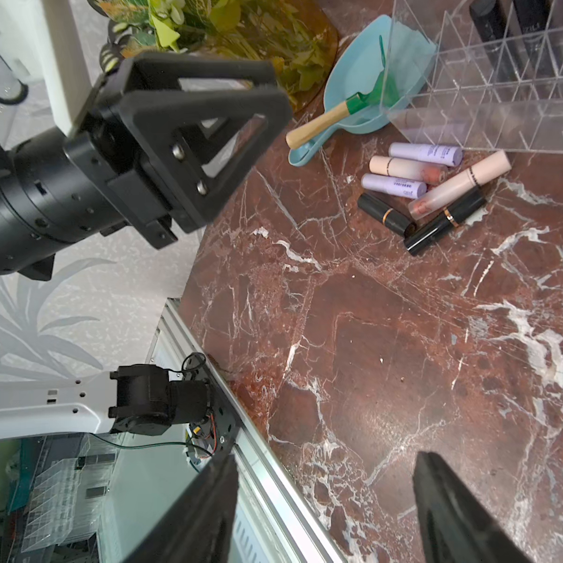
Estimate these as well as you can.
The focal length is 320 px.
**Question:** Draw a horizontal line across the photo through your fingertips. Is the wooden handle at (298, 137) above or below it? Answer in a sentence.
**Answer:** In the photo, the wooden handle at (298, 137) is above the fingertips.

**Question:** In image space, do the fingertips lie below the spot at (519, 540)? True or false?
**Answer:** False.

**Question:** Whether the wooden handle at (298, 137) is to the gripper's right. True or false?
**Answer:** False

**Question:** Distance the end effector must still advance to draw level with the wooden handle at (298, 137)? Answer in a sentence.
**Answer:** Depth-wise, along the approach, the wooden handle at (298, 137) lies in front of the fingers by 39.0 centimeters.

